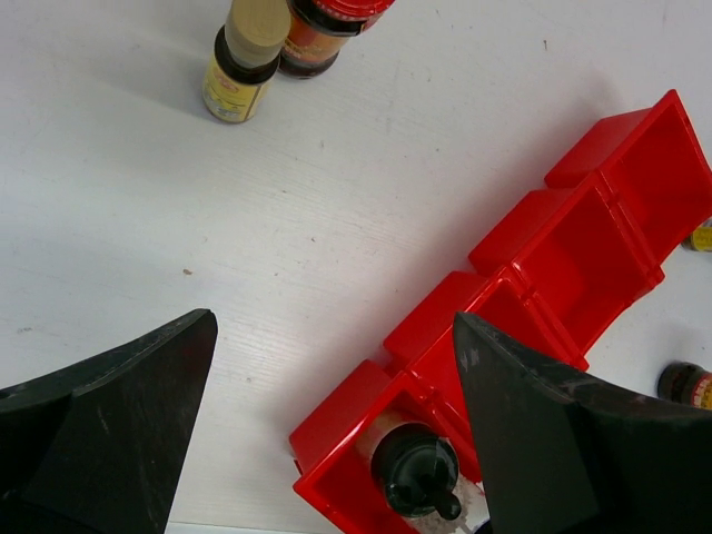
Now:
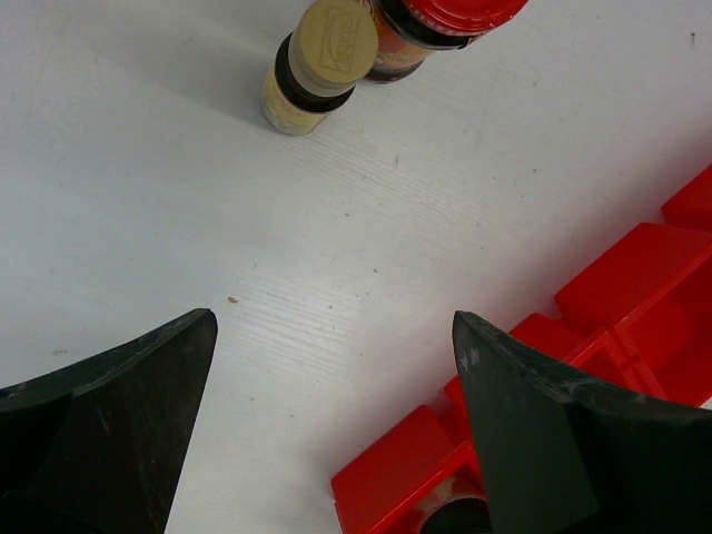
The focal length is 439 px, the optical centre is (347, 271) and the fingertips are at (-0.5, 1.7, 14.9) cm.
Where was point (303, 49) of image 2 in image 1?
[236, 23]
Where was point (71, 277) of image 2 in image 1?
[35, 258]
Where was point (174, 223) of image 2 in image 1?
[130, 204]
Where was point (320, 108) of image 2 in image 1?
[254, 80]
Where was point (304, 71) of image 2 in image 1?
[238, 41]
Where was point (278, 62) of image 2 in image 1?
[217, 46]
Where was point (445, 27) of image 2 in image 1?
[341, 13]
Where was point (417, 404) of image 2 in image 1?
[361, 359]
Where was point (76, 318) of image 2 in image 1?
[40, 296]
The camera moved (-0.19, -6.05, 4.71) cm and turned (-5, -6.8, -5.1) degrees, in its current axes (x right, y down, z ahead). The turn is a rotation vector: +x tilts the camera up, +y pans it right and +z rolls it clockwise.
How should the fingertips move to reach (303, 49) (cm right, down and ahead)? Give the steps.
Match in image 1: (236, 23)
Lens distortion: small
Without the rotation = (236, 23) rotated by (5, 6.8, 5.1) degrees = (310, -32)
Parallax in y = -32 − 49 = -81 px
Pixels from centre = -32 − 271 = -303 px
Depth = (focal length × move down − pixels from centre × move ahead) ÷ parallax = (439 × (-6.05) − (-303) × 4.71) ÷ (-81) = (-2655.95 − (-1427.13)) ÷ (-81) = -1228.82 ÷ (-81) = 15.2 cm
Right of the camera = (x − centre x) × depth ÷ focal length = (303 − 347) × 15.2 ÷ 439 = -1.5 cm
Down from the camera = (y − centre y) × depth ÷ focal length = (49 − 271) × 15.2 ÷ 439 = -7.7 cm
Offset = (right, down, depth) − fingertips = (-1.5, -7.7, 15.2) − (-0.5, 1.7, 14.9) = (-1.0, -9.4, 0.3) cm
Between the fingers? no
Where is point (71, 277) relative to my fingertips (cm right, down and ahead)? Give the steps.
Match in image 1: (35, 258)
Lens distortion: small
Without the rotation = (35, 258) rotated by (5, 6.8, 5.1) degrees = (109, 198)
Parallax in y = 198 − 277 = -79 px
Pixels from centre = 198 − 271 = -73 px
Depth = (focal length × move down − pixels from centre × move ahead) ÷ parallax = (439 × (-6.05) − (-73) × 4.71) ÷ (-79) = (-2655.95 − (-343.83)) ÷ (-79) = -2312.12 ÷ (-79) = 29.3 cm
Right of the camera ≈ -18.6 cm
Down from the camera ≈ 0.4 cm
Offset = (right, down, depth) − fingertips = (-18.6, 0.4, 29.3) − (-0.5, 1.7, 14.9) = (-18.1, -1.3, 14.4) cm
Between the fingers? no
